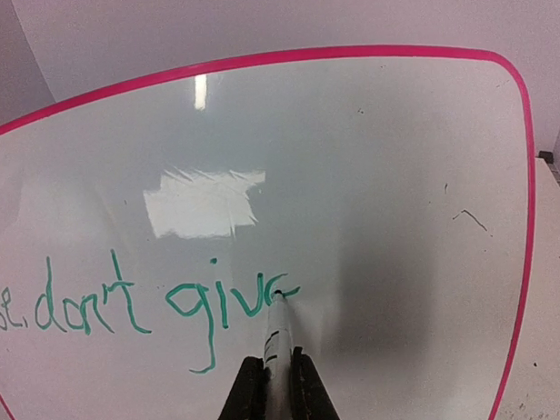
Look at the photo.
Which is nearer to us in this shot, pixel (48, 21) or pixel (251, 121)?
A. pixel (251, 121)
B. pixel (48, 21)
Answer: A
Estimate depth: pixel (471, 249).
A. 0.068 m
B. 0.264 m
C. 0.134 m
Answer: C
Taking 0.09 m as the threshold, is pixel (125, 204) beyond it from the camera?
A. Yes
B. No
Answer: A
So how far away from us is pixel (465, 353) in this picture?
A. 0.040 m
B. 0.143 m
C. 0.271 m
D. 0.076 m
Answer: B
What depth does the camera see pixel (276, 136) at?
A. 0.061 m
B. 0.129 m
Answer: B
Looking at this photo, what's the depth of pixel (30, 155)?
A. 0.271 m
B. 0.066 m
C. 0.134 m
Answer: C
